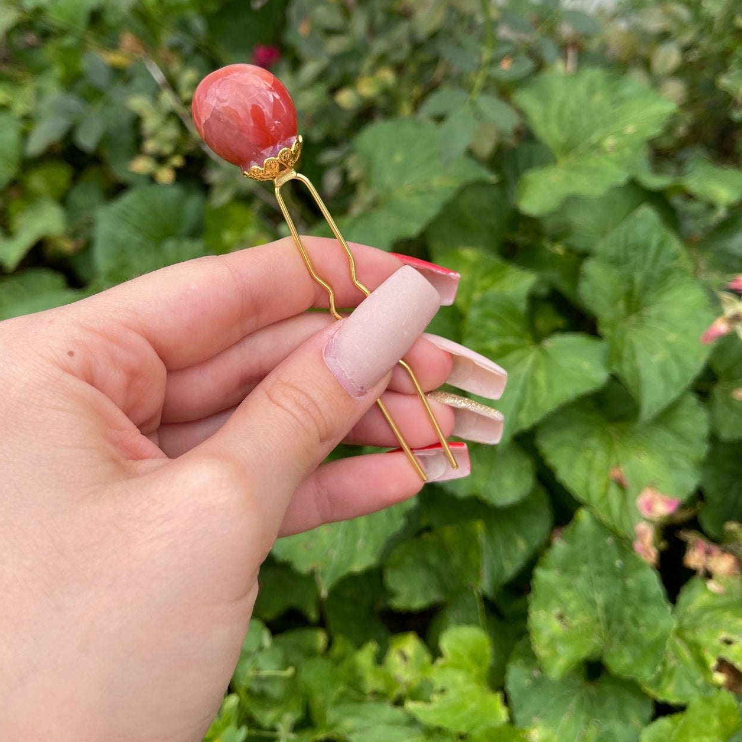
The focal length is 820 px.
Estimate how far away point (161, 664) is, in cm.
12.7
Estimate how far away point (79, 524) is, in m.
0.13
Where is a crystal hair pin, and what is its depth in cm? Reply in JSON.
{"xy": [276, 166], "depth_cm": 16.2}
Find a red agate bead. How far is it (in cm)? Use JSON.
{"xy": [244, 114], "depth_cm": 15.2}
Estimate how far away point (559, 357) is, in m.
0.21
